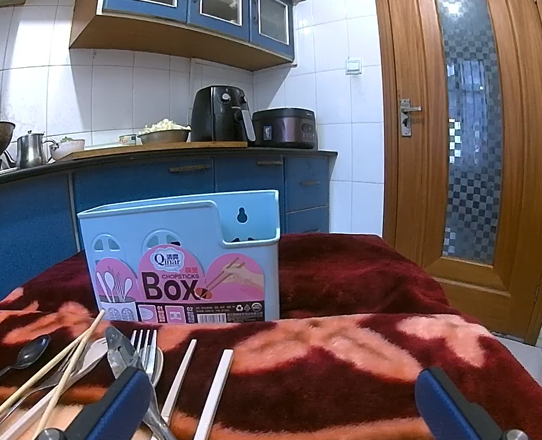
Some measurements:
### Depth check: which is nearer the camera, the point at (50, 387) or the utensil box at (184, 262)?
The point at (50, 387).

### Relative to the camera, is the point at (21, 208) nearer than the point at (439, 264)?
Yes.

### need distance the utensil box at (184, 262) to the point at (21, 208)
0.58m.

